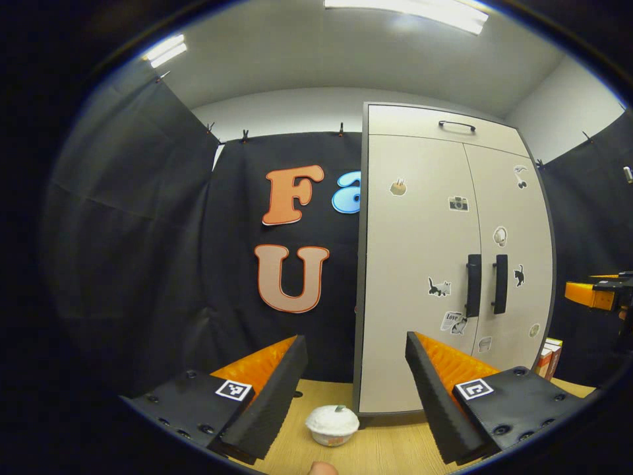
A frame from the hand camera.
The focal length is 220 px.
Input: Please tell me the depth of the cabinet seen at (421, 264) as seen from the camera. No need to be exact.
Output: ~38 centimetres
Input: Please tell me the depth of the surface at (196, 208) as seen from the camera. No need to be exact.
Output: ~91 centimetres
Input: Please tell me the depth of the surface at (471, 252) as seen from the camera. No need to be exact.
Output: ~36 centimetres
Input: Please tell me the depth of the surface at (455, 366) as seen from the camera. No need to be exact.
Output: ~7 centimetres
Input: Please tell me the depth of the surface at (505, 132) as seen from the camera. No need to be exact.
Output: ~38 centimetres
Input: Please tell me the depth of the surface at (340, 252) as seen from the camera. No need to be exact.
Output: ~87 centimetres
